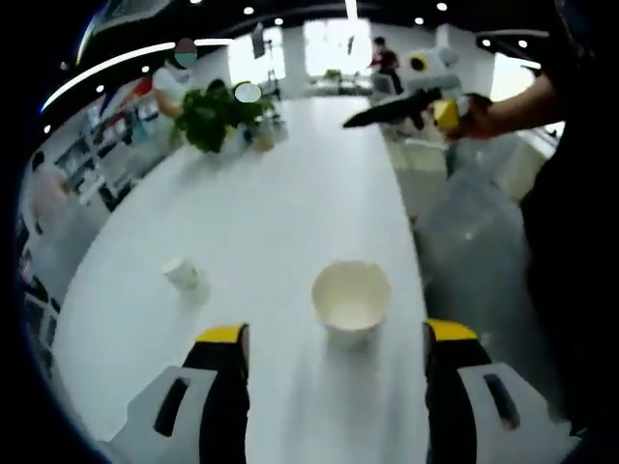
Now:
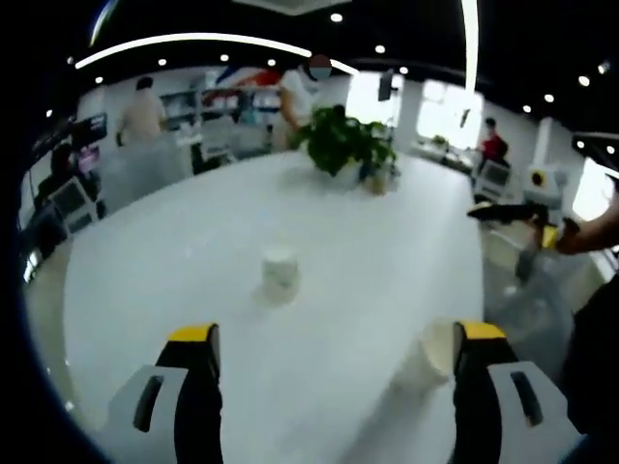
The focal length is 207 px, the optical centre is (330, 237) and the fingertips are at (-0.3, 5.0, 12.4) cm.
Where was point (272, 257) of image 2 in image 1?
[168, 267]
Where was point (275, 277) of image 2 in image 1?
[180, 284]
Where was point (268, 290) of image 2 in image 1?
[185, 296]
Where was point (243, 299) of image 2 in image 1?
[172, 315]
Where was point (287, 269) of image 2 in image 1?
[184, 271]
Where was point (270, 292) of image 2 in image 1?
[188, 297]
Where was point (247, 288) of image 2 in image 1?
[172, 303]
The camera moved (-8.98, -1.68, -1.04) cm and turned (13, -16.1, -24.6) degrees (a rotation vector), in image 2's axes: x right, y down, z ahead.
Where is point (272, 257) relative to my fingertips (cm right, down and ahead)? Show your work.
Same point in image 1: (168, 267)
Lens distortion: too large to triangulate
Depth: about 29.1 cm
Right of the camera: about -8.5 cm
Down from the camera: about 2.9 cm
From the fingertips = (right, down, depth) - fingertips = (-8.5, 2.9, 29.1) - (-0.3, 5.0, 12.4) = (-8.2, -2.1, 16.7) cm
Between the fingers? no
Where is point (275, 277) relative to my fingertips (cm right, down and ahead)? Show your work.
Same point in image 1: (180, 284)
Lens distortion: too large to triangulate
Depth: about 29.5 cm
Right of the camera: about -8.3 cm
Down from the camera: about 6.0 cm
From the fingertips = (right, down, depth) - fingertips = (-8.3, 6.0, 29.5) - (-0.3, 5.0, 12.4) = (-8.0, 1.0, 17.1) cm
Between the fingers? no
